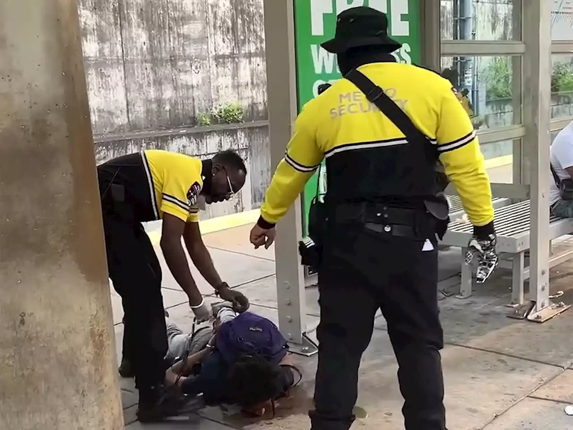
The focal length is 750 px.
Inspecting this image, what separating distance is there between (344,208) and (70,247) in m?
1.07

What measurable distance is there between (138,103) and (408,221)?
852 cm

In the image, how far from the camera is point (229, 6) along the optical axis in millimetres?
11836

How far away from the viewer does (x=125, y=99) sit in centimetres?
1066

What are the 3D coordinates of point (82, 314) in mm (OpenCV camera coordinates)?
(-648, 316, 2379)

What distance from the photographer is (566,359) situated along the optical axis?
14.4 feet

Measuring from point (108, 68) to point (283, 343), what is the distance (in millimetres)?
7341

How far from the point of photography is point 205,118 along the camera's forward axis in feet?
37.6

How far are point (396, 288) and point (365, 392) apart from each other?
53.8 inches

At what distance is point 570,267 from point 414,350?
4.11 meters

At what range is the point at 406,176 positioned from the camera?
2846mm

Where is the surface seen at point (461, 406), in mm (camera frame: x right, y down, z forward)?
(891, 978, 3818)

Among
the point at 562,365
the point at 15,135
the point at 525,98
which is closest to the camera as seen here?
the point at 15,135

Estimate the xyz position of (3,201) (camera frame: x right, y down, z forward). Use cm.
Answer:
(-83, -4, 220)

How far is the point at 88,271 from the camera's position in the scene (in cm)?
240

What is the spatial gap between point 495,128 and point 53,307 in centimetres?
475

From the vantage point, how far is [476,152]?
113 inches

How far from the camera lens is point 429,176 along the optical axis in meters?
2.90

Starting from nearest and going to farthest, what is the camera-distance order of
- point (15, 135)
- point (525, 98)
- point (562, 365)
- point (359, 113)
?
point (15, 135) < point (359, 113) < point (562, 365) < point (525, 98)

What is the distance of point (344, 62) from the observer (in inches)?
119

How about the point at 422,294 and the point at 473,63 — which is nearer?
the point at 422,294

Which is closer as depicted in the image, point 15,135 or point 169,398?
point 15,135

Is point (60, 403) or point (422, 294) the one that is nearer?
point (60, 403)
